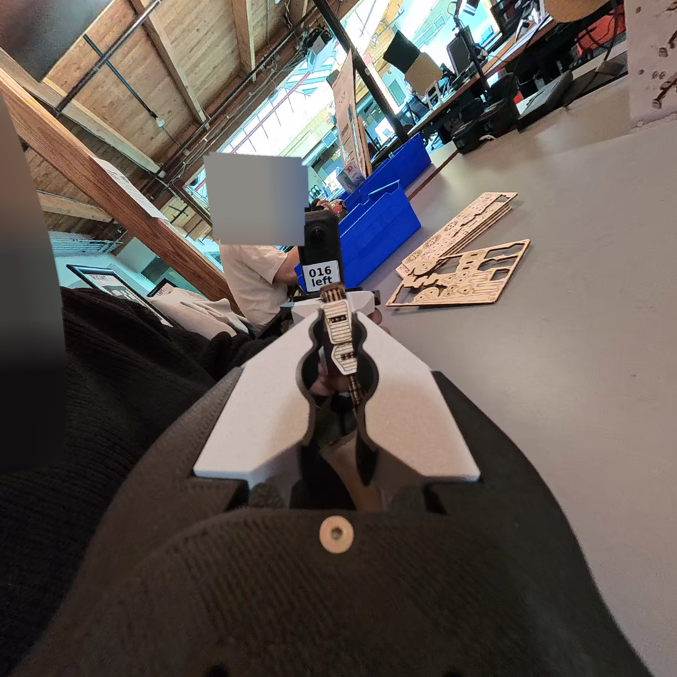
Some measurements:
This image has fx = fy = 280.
Could you estimate how far the surface at (x=79, y=245) is from the camera? I need it in m. Tell me briefly. Depth: 4.38 m.
How far back from the lens is the surface at (x=123, y=0)? I need it in m. Answer in a sentence. It's 2.72 m away.
Depth reading at the surface at (x=216, y=271)? I need it in m. Answer in a sentence. It's 1.87 m away.
Could you estimate how far the surface at (x=566, y=337) is from the camera? I need it in m. Answer in a sentence. I'd say 0.20 m.
Depth comparison between the surface at (x=100, y=171) and the surface at (x=438, y=34): which is farther? Answer in a sentence. I think the surface at (x=438, y=34).
Depth reading at the surface at (x=353, y=261)? I need it in m. Tell me briefly. Estimated at 0.59 m.
